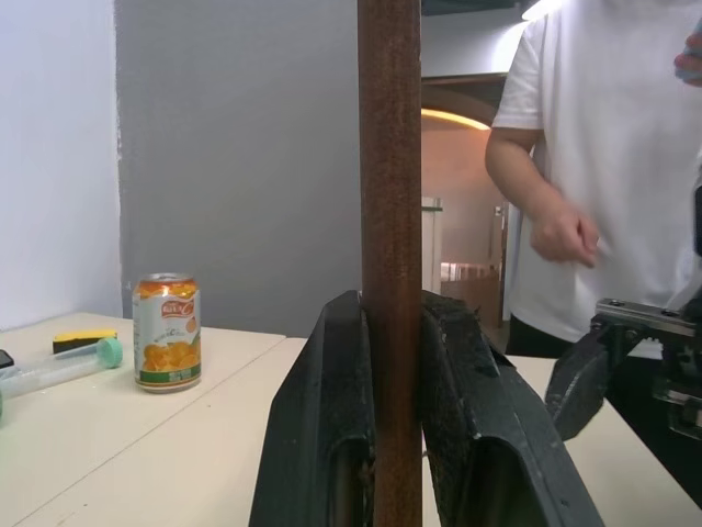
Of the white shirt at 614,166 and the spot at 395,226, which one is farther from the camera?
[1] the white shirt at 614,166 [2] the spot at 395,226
[1] the white shirt at 614,166

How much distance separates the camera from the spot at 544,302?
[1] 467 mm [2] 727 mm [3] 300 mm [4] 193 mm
[2] 727 mm

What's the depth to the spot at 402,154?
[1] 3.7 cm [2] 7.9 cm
[2] 7.9 cm

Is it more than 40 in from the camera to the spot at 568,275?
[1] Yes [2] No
[2] No

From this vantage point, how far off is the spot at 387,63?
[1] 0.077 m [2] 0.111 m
[1] 0.077 m

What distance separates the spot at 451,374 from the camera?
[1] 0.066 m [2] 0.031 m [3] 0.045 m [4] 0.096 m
[1] 0.066 m

